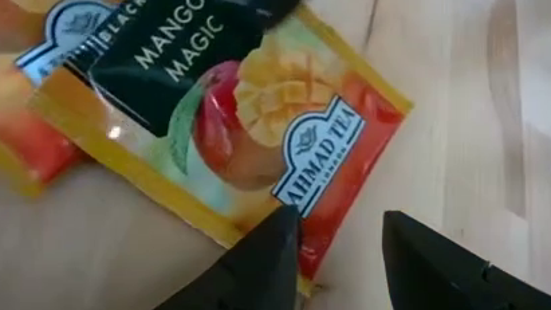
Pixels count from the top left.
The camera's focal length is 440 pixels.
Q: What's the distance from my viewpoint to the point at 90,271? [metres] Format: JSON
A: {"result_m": 0.083}
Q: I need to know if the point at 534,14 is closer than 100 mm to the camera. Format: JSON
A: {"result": false}
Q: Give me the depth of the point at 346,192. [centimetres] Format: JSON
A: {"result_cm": 10.5}
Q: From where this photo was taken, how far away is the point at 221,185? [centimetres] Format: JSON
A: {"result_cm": 9.7}
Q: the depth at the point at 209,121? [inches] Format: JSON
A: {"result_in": 3.9}
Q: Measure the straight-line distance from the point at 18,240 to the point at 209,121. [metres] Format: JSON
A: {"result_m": 0.043}
